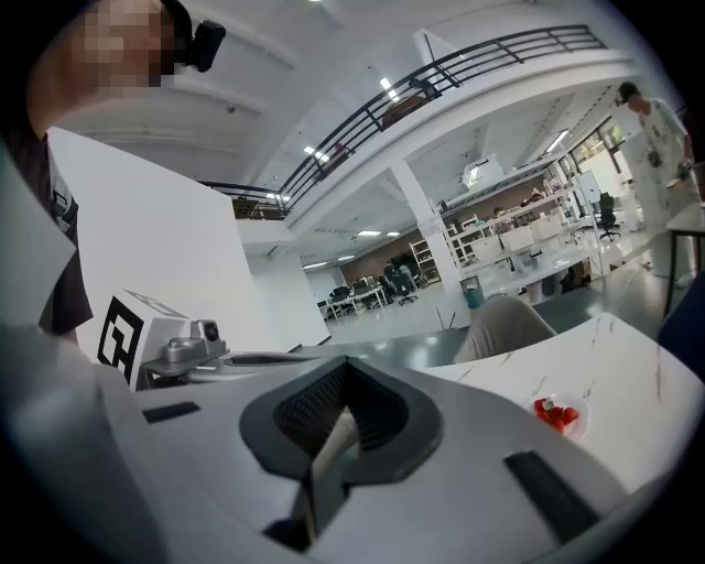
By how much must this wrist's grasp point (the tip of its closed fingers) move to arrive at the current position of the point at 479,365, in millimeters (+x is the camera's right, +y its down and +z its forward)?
(405, 217, 301)

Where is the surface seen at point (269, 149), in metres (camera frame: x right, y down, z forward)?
(-2.150, -3.379, 3.425)

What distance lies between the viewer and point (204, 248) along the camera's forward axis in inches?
30.90

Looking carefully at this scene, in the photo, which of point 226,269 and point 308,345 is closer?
point 226,269

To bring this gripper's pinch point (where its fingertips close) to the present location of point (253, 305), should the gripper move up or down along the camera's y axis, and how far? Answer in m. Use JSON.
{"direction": "down", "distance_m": 0.118}

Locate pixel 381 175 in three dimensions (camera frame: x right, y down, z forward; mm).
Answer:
(431, -1488, 2158)

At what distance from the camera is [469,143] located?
6.918ft

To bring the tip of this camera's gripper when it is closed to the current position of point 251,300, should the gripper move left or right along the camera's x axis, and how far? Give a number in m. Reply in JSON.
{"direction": "left", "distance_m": 0.627}

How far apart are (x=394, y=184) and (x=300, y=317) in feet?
13.009

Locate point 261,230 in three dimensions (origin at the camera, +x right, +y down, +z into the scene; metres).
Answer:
(-1.666, -0.885, 2.792)

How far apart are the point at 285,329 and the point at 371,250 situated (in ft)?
12.493

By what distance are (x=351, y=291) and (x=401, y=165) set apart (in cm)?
435.2

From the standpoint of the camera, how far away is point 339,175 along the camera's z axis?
2309 mm

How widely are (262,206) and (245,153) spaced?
2225 millimetres

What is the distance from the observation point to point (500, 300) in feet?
1.989

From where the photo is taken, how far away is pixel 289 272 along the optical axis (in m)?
4.541

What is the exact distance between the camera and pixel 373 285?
566.5 centimetres

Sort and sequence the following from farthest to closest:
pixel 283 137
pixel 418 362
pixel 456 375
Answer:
pixel 283 137 > pixel 418 362 > pixel 456 375

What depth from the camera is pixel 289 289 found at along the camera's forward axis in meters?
4.384

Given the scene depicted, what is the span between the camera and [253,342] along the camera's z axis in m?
0.869

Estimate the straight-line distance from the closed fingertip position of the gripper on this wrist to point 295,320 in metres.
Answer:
4.517

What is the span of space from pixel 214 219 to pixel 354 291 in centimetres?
493.7

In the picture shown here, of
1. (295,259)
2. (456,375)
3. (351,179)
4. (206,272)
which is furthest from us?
(295,259)

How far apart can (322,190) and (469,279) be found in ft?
8.269

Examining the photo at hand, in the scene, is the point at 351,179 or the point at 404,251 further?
the point at 404,251

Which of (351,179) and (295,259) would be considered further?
(295,259)

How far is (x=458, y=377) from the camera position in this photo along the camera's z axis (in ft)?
1.341
